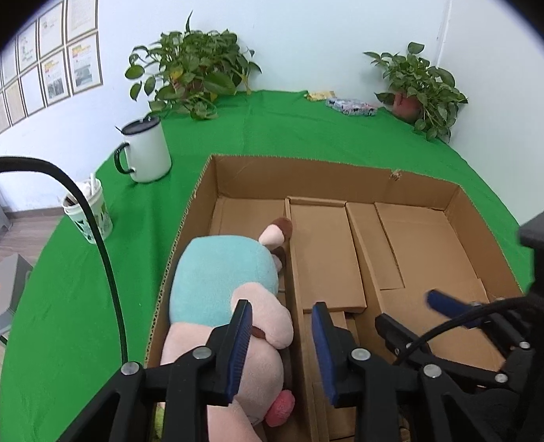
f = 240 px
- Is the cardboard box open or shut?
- Open at the top
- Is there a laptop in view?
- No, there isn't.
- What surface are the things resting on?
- They are on a flat, bright green surface that looks like a covered table.
- What depth does the camera see the point seen at (223,286) at? Answer in a sentence.
- I'd estimate 15.9cm.
